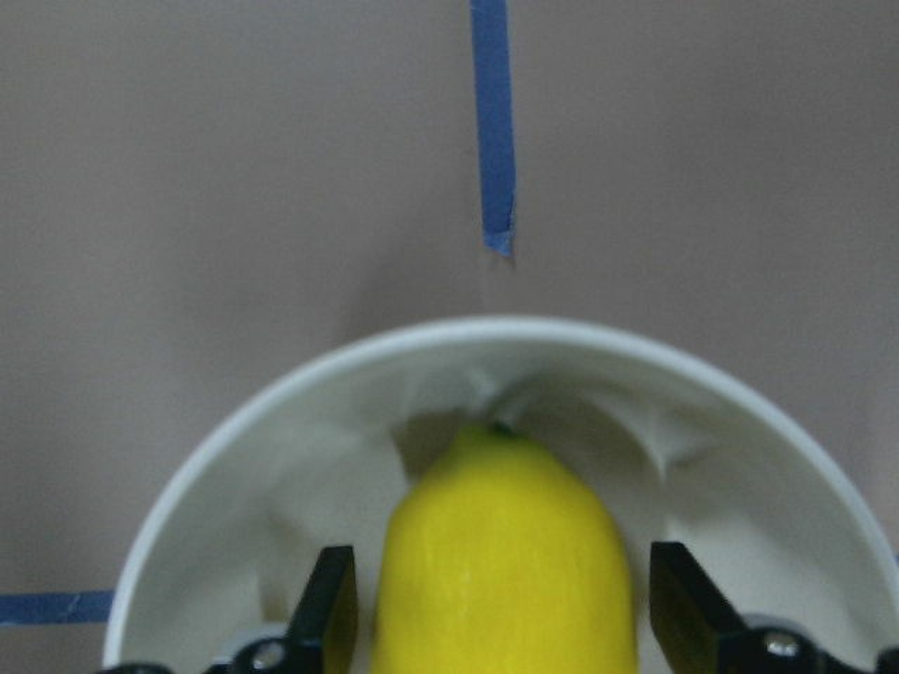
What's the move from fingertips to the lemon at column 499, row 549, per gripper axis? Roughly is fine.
left by 2 millimetres; up by 17 millimetres; back by 25 millimetres
